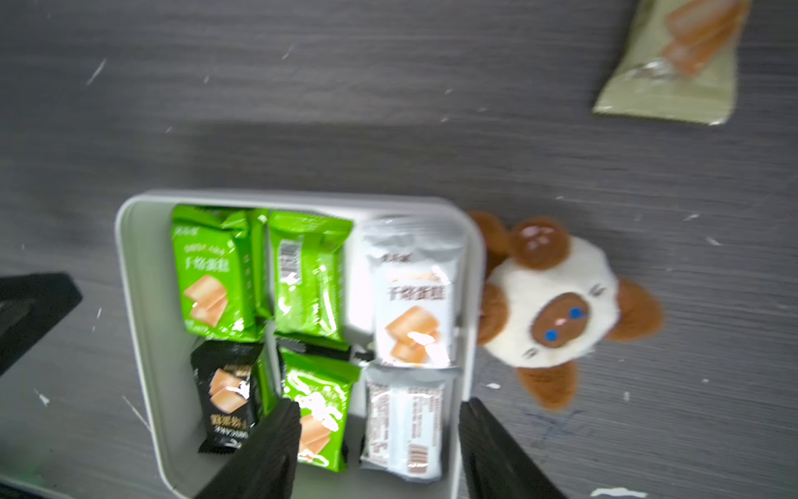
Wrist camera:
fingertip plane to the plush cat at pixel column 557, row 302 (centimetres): 5.1
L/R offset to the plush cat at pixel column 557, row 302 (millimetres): right 83
